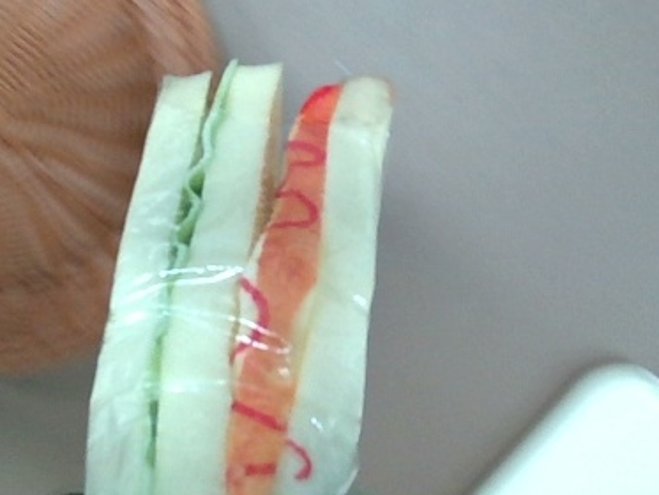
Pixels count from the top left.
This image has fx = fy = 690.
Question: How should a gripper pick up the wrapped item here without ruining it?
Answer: Gently, with a light, even squeeze.

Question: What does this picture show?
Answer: It shows a close-up of a plastic-wrapped sandwich over a grey surface, with a round reddish-brown object on the left and a white object at the lower right.

Question: Depth reading at the sandwich at <241, 365>?
Answer: ~10.6 centimeters

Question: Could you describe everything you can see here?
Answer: A sandwich in clear plastic wrap is in the middle, with white bread, a green leafy layer and an orange-red layer with red squiggles. Behind it on the left is a round, reddish-brown object with a ridged, woven look. The background is a plain grey surface, and part of a smooth white object with a rounded corner shows at the lower right.

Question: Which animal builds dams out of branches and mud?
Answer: The beaver.

